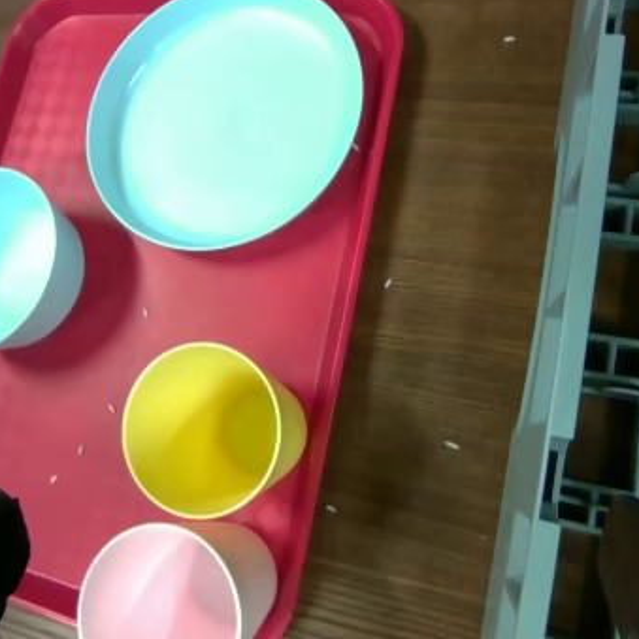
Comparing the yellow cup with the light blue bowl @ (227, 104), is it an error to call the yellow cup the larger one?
yes
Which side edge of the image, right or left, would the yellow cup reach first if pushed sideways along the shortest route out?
left
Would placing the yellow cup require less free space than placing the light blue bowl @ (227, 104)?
yes
